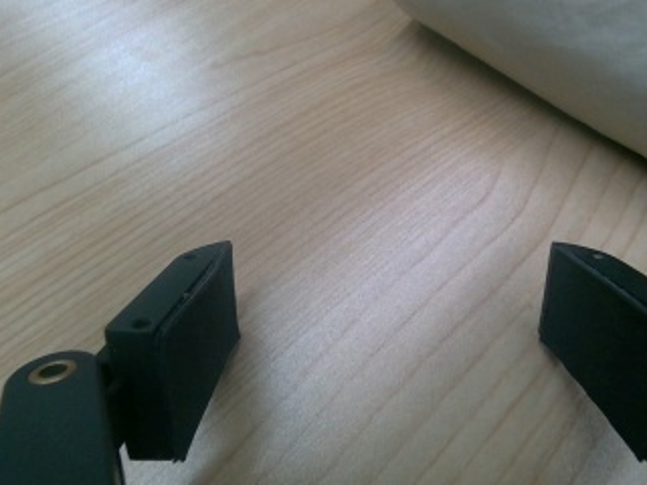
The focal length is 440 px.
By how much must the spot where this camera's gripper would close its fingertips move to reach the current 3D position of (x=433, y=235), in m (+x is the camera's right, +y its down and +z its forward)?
(0.012, -0.008, 0.001)

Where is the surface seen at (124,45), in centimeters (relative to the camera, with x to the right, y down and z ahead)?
(-7.1, -7.0, 15.9)

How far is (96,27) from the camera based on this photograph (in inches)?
6.50

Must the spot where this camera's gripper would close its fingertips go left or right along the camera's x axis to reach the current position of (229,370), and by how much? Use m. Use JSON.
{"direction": "left", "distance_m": 0.038}

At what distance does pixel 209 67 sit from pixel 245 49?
1.5 centimetres

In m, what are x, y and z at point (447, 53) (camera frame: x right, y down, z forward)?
(0.043, -0.065, 0.148)

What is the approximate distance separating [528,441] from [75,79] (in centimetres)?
17.0

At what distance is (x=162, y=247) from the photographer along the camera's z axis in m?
0.117

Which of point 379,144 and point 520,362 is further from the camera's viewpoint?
point 379,144

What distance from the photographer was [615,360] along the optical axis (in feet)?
0.221

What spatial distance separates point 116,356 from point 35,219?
82 millimetres

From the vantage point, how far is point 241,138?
13.4cm

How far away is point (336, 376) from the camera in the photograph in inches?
3.84

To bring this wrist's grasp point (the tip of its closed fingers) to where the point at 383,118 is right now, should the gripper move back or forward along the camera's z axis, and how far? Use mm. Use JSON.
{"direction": "forward", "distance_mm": 21}

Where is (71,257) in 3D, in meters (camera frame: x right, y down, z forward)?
(-0.065, 0.004, 0.117)

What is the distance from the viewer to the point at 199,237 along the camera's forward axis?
0.386ft

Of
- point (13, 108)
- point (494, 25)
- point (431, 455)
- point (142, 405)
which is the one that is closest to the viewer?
point (142, 405)

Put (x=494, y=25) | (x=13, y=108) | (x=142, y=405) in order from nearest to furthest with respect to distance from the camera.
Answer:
(x=142, y=405) < (x=494, y=25) < (x=13, y=108)

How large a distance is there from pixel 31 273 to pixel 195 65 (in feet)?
0.274

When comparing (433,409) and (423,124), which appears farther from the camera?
(423,124)

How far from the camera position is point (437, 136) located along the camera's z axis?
0.129m

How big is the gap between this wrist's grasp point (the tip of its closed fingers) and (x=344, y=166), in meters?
0.033

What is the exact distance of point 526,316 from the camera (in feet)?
0.331

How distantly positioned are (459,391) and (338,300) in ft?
0.112

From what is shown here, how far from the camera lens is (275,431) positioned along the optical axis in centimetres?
9.3

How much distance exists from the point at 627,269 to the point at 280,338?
0.072 meters

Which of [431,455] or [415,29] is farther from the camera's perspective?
[415,29]
